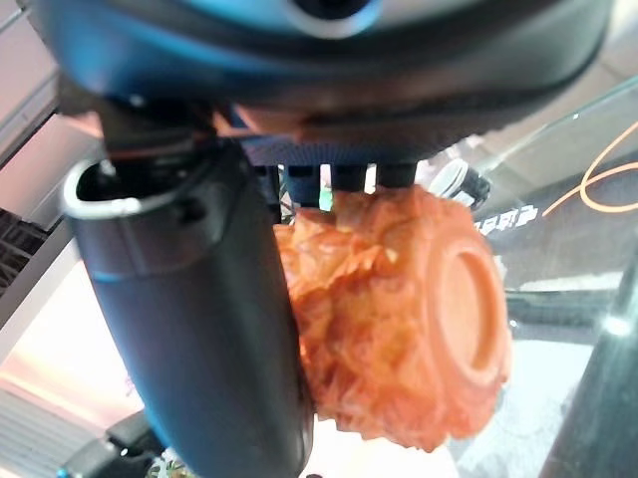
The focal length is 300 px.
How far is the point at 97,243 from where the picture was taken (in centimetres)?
4.4

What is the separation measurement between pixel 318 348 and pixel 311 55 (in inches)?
2.48

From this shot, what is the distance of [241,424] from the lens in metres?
0.064

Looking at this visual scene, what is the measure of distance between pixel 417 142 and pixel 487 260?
46 mm

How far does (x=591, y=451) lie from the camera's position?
18.3 cm

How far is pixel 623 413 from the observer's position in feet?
0.588

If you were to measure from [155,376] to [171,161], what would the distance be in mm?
39

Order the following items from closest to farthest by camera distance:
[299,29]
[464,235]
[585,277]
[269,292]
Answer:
[299,29]
[269,292]
[464,235]
[585,277]

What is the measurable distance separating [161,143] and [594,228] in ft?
1.143

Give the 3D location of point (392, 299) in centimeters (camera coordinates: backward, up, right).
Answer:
(-7.3, -1.3, 1.8)

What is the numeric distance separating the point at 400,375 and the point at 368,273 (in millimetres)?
26

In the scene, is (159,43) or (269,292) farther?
(269,292)

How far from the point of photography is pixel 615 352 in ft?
0.662

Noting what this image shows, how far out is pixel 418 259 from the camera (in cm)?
7.6

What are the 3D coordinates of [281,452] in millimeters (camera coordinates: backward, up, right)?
(-72, -50, -9)

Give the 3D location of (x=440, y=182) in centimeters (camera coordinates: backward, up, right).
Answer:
(-43.8, 9.1, 17.6)

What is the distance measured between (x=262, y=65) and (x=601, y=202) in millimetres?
354

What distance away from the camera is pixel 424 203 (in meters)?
0.084

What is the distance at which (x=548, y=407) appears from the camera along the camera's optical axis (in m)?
0.224

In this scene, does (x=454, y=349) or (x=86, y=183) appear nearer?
(x=86, y=183)

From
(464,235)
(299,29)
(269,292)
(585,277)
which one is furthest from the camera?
(585,277)

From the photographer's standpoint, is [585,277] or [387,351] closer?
[387,351]

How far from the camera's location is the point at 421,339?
0.073 metres
